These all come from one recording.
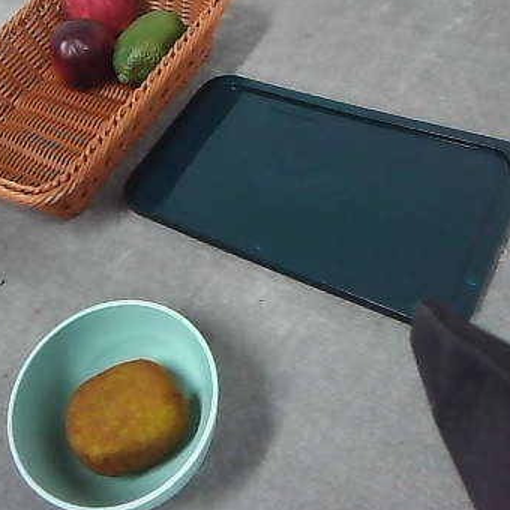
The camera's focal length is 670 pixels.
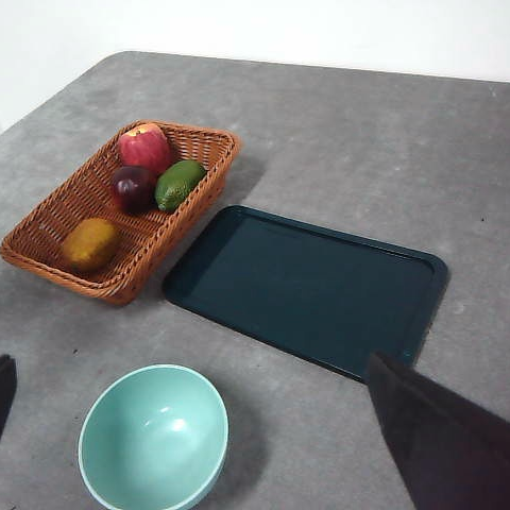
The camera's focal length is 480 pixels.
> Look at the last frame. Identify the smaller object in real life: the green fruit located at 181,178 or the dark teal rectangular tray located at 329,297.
The green fruit.
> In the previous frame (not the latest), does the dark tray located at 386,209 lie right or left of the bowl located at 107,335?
Right.
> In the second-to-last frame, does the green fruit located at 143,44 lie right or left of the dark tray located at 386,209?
Left.
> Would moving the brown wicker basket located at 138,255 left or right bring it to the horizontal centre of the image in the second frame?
Right.
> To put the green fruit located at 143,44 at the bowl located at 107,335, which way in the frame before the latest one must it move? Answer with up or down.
Down.
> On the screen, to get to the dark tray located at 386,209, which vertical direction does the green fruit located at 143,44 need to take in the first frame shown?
Down.
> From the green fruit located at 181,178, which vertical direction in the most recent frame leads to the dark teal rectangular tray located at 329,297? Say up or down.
Down.
